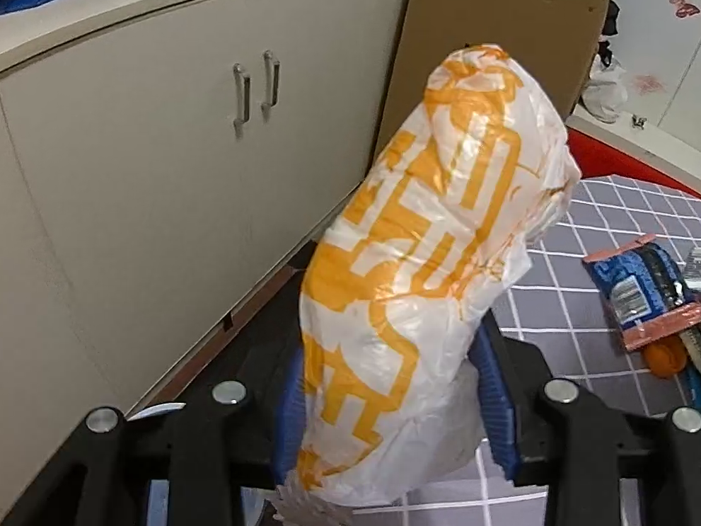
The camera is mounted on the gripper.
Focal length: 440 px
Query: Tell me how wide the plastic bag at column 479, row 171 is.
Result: About 46 mm.
